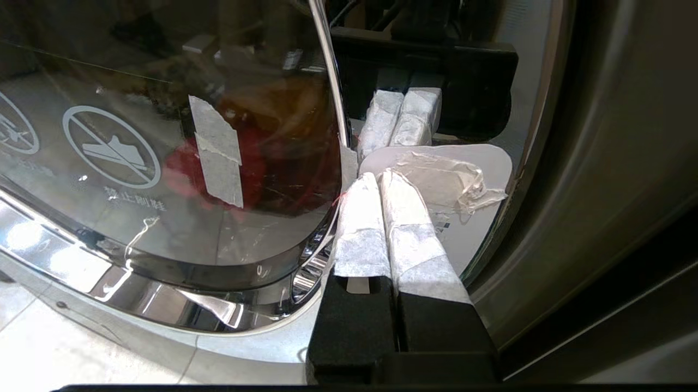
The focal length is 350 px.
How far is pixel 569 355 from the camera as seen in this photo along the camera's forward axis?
0.725 ft

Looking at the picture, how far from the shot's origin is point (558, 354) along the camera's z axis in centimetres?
23.0

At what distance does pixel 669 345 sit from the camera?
16.4 centimetres

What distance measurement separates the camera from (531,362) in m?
0.253

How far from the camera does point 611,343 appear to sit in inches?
7.59

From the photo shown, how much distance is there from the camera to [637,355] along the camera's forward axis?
0.179m

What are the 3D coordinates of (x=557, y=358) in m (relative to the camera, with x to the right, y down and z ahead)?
(0.134, 0.107, 0.231)

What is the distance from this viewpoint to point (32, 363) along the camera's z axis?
59.0cm

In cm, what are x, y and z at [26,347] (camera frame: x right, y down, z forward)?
(-57.9, 26.5, 60.5)

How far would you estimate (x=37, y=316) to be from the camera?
25.33 inches

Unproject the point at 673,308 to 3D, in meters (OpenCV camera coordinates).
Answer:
(0.146, 0.052, 0.161)

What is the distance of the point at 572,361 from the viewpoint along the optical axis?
8.67 inches
